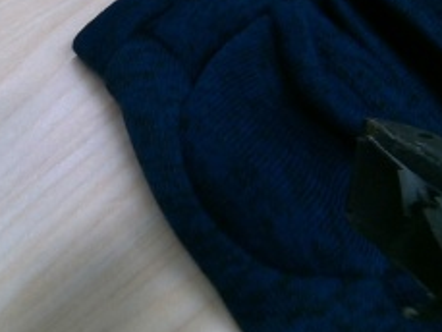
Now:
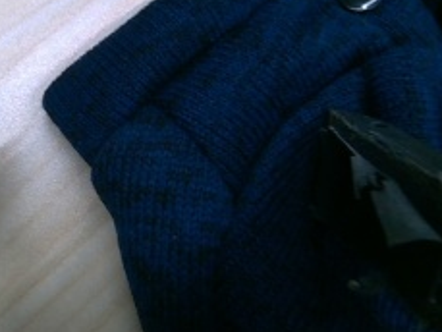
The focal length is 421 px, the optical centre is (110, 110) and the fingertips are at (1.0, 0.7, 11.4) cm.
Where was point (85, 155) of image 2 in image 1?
[101, 69]
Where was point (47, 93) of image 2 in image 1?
[75, 39]
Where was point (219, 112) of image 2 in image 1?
[178, 31]
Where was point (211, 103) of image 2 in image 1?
[174, 26]
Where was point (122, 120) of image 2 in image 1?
[123, 41]
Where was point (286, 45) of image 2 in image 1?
out of view
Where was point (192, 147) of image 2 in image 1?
[163, 49]
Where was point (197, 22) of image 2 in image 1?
out of view
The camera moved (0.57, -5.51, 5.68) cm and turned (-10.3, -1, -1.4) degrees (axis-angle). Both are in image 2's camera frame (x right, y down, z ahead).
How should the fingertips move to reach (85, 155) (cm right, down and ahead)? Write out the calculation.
In image 1: (101, 69)
Lens distortion: small
Corrected for the turn = (101, 69) rotated by (10.3, 1, 1.4) degrees = (110, -10)
Shift in y = -10 - 155 = -165 px
Pixels from centre = -10 - 110 = -120 px
Depth = (focal length · move down - pixels from centre · move ahead) / shift = (421 · (-5.51) - (-120) · 5.68) / (-165) = (-2319.71 - (-681.6)) / (-165) = -1638.11 / (-165) = 9.9 cm
Right of the camera = (x - centre x) · depth / focal length = (85 - 110) · 9.9 / 421 = -0.6 cm
Down from the camera = (y - centre y) · depth / focal length = (155 - 110) · 9.9 / 421 = 1.1 cm
Offset = (right, down, depth) - fingertips = (-0.6, 1.1, 9.9) - (1.0, 0.7, 11.4) = (-1.6, 0.4, -1.5) cm
Between the fingers? yes
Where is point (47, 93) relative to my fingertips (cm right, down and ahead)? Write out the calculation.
In image 1: (75, 39)
Lens distortion: small
Corrected for the turn = (75, 39) rotated by (10.3, 1, 1.4) degrees = (84, -43)
Shift in y = -43 - 93 = -136 px
Pixels from centre = -43 - 110 = -153 px
Depth = (focal length · move down - pixels from centre · move ahead) / shift = (421 · (-5.51) - (-153) · 5.68) / (-136) = (-2319.71 - (-869.04)) / (-136) = -1450.67 / (-136) = 10.7 cm
Right of the camera = (x - centre x) · depth / focal length = (47 - 110) · 10.7 / 421 = -1.6 cm
Down from the camera = (y - centre y) · depth / focal length = (93 - 110) · 10.7 / 421 = -0.4 cm
Offset = (right, down, depth) - fingertips = (-1.6, -0.4, 10.7) - (1.0, 0.7, 11.4) = (-2.6, -1.1, -0.7) cm
Between the fingers? maybe
